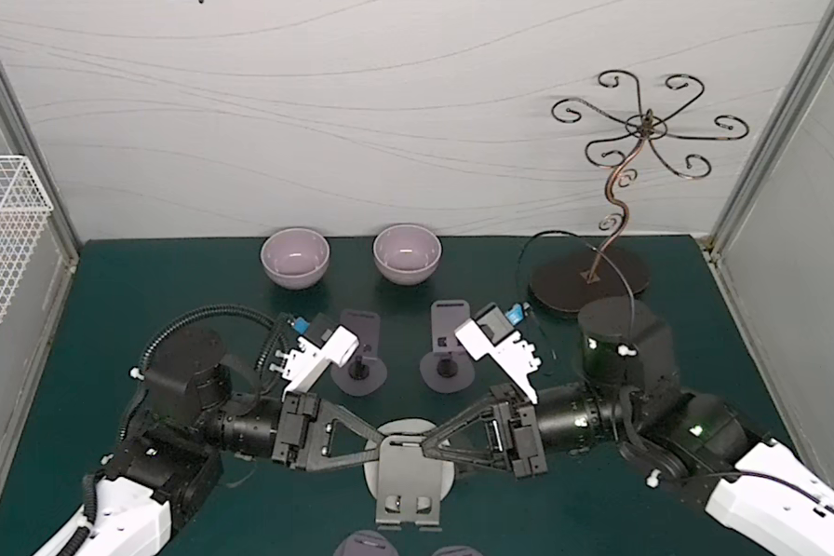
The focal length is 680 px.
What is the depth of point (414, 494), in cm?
62.6
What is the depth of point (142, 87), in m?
1.02
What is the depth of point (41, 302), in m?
1.19
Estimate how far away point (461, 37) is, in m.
0.97
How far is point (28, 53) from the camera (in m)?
0.98
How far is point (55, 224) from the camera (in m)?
1.19
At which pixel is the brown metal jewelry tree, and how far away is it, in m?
(598, 276), 1.166 m
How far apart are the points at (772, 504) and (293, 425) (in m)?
0.38
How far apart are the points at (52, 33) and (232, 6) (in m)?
0.27
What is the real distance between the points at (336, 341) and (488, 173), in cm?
63.7
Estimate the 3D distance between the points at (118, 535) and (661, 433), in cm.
43.0
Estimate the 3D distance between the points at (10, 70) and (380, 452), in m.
0.81
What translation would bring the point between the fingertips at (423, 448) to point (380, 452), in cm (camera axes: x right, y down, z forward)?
-3.9, 0.3, -0.4
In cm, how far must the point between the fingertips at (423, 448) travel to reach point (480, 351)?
10.5
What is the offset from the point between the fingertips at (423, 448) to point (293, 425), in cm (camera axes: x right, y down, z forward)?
-11.6, -2.5, -2.4
